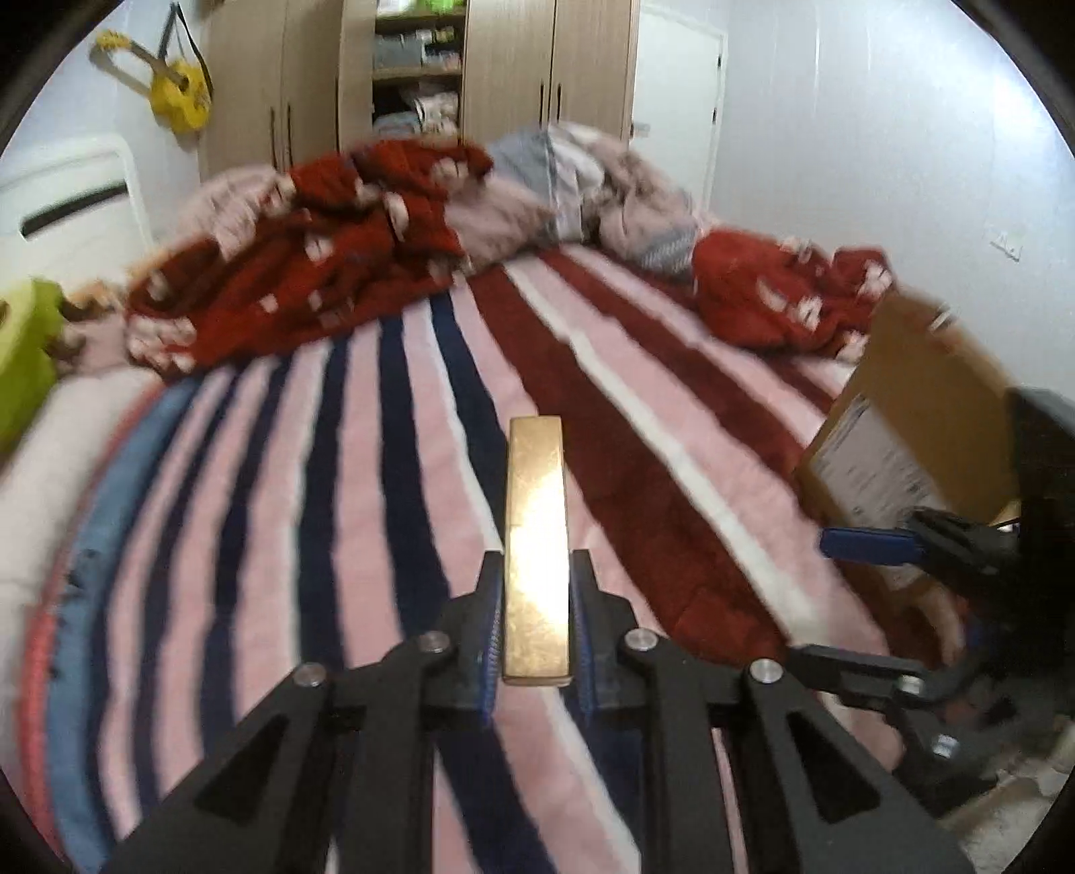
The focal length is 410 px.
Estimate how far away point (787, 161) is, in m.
1.72
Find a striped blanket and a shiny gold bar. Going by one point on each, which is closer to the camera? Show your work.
Striped blanket: at (277, 514), depth ≈ 26.1 cm
Shiny gold bar: at (535, 550), depth ≈ 11.2 cm
Comparison: 11.2 < 26.1
Answer: shiny gold bar
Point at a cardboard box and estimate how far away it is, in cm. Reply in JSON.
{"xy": [867, 468], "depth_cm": 22.4}
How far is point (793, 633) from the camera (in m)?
0.20
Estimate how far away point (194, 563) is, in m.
0.22
